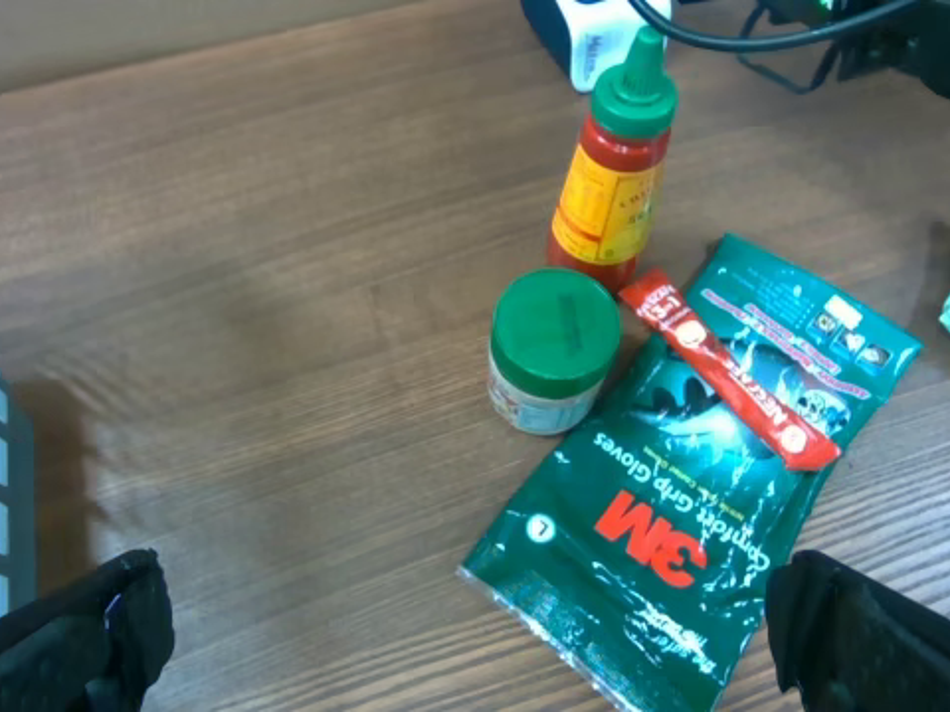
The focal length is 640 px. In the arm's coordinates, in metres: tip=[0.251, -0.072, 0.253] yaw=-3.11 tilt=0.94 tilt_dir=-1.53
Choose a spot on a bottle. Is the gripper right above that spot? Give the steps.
Bottle: at (602, 220)
Going straight down, the gripper lands at: (480, 660)
Gap right in the image ≈ 0.068 m
Gap up in the image ≈ 0.219 m
Image right, in the arm's axes = (cos(yaw), sin(yaw)) = (cos(-3.11), sin(-3.11)) = (-1.000, -0.032)
Image up, in the arm's axes = (-sin(yaw), cos(yaw)) = (0.032, -1.000)
Move = gap right × image right + gap up × image up = 0.068 × (-1.000, -0.032) + 0.219 × (0.032, -1.000) = (-0.061, -0.221) m
Goal = tip + move = (0.251, -0.072) + (-0.061, -0.221) = (0.190, -0.293) m
Distance to move = √((-0.061)² + (-0.221)²) = 0.229 m
Lined up (within 0.02 m)? 0.229 ≥ 0.02, so no
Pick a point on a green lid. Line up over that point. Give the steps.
Green lid: at (559, 333)
Going straight down, the gripper lands at: (480, 660)
Gap right in the image ≈ 0.040 m
Gap up in the image ≈ 0.147 m
Image right, in the arm's axes = (cos(yaw), sin(yaw)) = (cos(-3.11), sin(-3.11)) = (-1.000, -0.032)
Image up, in the arm's axes = (-sin(yaw), cos(yaw)) = (0.032, -1.000)
Move = gap right × image right + gap up × image up = 0.040 × (-1.000, -0.032) + 0.147 × (0.032, -1.000) = (-0.035, -0.148) m
Goal = tip + move = (0.251, -0.072) + (-0.035, -0.148) = (0.216, -0.220) m
Distance to move = √((-0.035)² + (-0.148)²) = 0.152 m
Lined up before the move (within 0.02 m)? 0.152 ≥ 0.02, so no
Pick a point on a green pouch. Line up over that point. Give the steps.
Green pouch: at (638, 540)
Going straight down, the gripper lands at: (480, 660)
Gap right in the image ≈ 0.085 m
Gap up in the image ≈ 0.058 m
Image right, in the arm's axes = (cos(yaw), sin(yaw)) = (cos(-3.11), sin(-3.11)) = (-1.000, -0.032)
Image up, in the arm's axes = (-sin(yaw), cos(yaw)) = (0.032, -1.000)
Move = gap right × image right + gap up × image up = 0.085 × (-1.000, -0.032) + 0.058 × (0.032, -1.000) = (-0.083, -0.061) m
Goal = tip + move = (0.251, -0.072) + (-0.083, -0.061) = (0.168, -0.133) m
Distance to move = √((-0.083)² + (-0.061)²) = 0.103 m
Lined up before the move (within 0.02 m)? 0.103 ≥ 0.02, so no
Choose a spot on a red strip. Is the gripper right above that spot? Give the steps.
Red strip: at (796, 442)
Going straight down, the gripper lands at: (480, 660)
Gap right in the image ≈ 0.183 m
Gap up in the image ≈ 0.114 m
Image right, in the arm's axes = (cos(yaw), sin(yaw)) = (cos(-3.11), sin(-3.11)) = (-1.000, -0.032)
Image up, in the arm's axes = (-sin(yaw), cos(yaw)) = (0.032, -1.000)
Move = gap right × image right + gap up × image up = 0.183 × (-1.000, -0.032) + 0.114 × (0.032, -1.000) = (-0.179, -0.120) m
Goal = tip + move = (0.251, -0.072) + (-0.179, -0.120) = (0.072, -0.192) m
Distance to move = √((-0.179)² + (-0.120)²) = 0.216 m
Lined up (within 0.02 m)? 0.216 ≥ 0.02, so no
